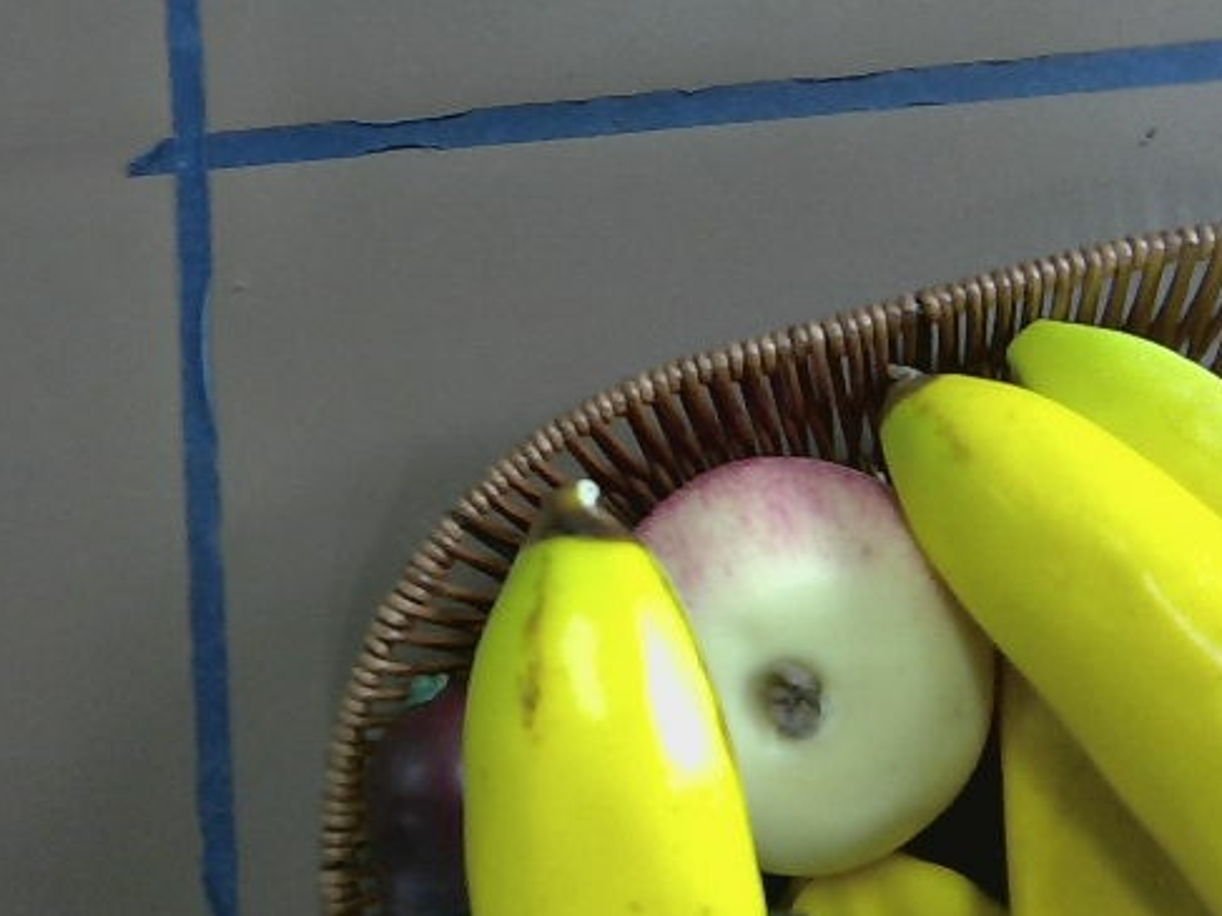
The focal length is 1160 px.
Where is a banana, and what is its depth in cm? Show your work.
Position in the image: (603, 804)
Edges: (466, 734), (722, 718)
Apparent size = sqrt((722 - 466)**2 + (734 - 718)**2) = 256 px
Actual size ~ 3.1 cm
Depth = focal length * actual size / apparent size = 1160 * 3.1 / 256 = 14.0 cm
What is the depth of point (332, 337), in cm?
30.5
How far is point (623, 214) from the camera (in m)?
0.298
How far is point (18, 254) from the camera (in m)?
0.317
